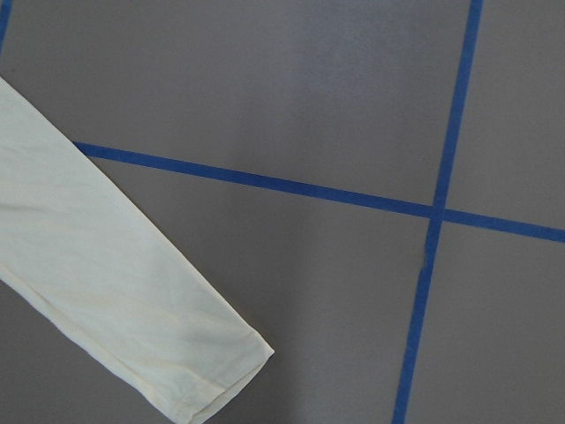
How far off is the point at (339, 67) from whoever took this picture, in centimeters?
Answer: 33.7 centimeters
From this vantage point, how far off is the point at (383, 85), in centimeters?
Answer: 33.4 centimeters
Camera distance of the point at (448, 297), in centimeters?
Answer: 32.4 centimeters
